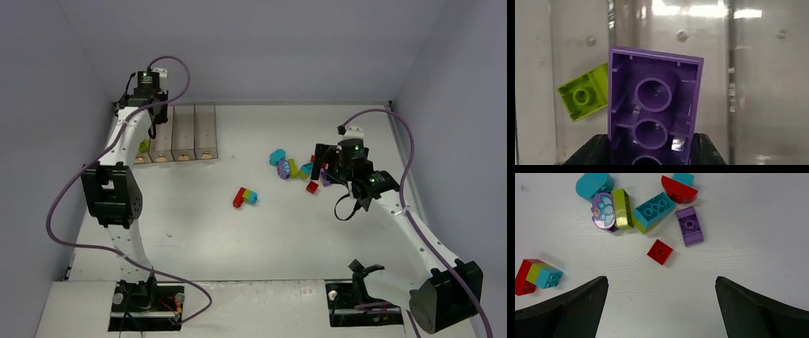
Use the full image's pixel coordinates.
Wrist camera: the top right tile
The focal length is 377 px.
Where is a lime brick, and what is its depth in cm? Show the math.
Pixel: (583, 93)
Edges: (581, 75), (599, 111)
Span in the image = sqrt((599 - 581)**2 + (111 - 75)**2) = 40 px
Real span ~ 3.3 cm
Depth = focal length * real span / span in the image = 377 * 3.3 / 40 = 31.1 cm
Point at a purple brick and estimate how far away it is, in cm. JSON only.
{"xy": [652, 110], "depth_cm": 12.6}
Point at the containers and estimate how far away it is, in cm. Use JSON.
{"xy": [797, 57], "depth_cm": 28.9}
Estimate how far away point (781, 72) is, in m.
0.293
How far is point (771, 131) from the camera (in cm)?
29.8
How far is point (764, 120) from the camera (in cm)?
29.9
